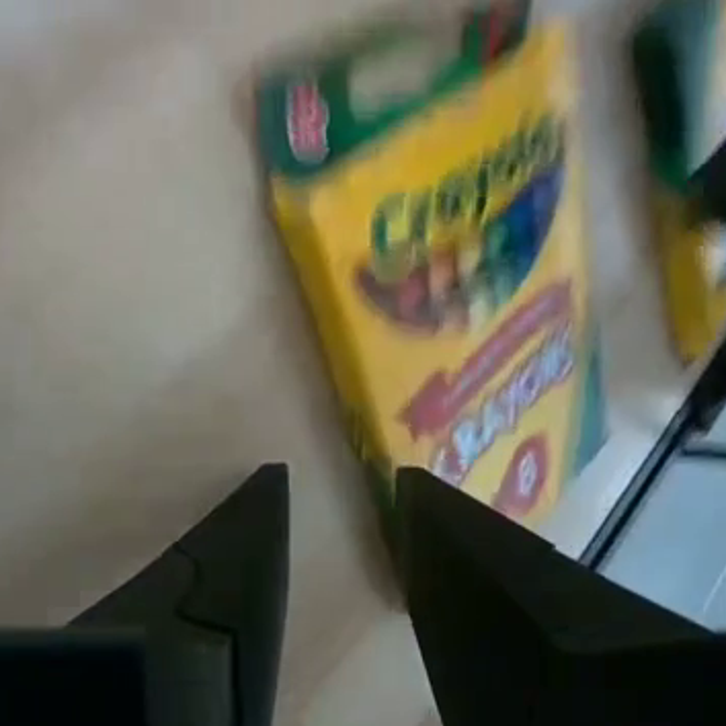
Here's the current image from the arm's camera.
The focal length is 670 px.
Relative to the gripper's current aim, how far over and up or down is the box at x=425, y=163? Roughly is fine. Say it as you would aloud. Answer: right one centimetre and up five centimetres
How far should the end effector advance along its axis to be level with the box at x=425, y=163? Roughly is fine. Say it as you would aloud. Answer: one centimetre
